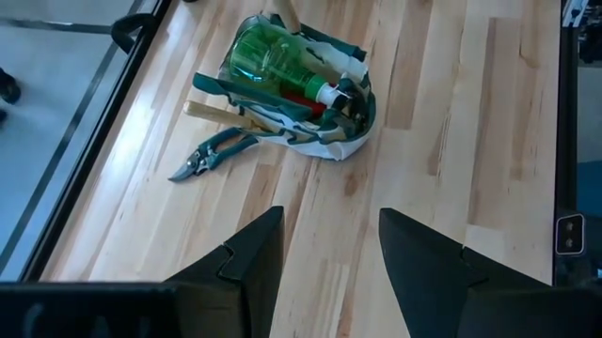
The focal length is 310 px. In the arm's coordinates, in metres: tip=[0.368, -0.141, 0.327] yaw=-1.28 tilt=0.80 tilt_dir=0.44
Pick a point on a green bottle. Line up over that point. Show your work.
Green bottle: at (266, 67)
Where the gripper would land: (348, 288)
Gap right in the picture ≈ -0.081 m
Gap up in the picture ≈ 0.240 m
Picture right, in the arm's axes = (cos(yaw), sin(yaw)) = (cos(-1.28), sin(-1.28)) = (0.287, -0.958)
Picture up, in the arm's axes = (-sin(yaw), cos(yaw)) = (0.958, 0.287)
Move = gap right · picture right + gap up · picture up = -0.081 · (0.287, -0.958) + 0.240 · (0.958, 0.287) = (0.207, 0.146) m
New position = tip + move = (0.368, -0.141) + (0.207, 0.146) = (0.575, 0.005) m
Length of the move = √(0.207² + 0.146²) = 0.253 m
Already lined up (within 0.02 m)? 0.253 ≥ 0.02, so no
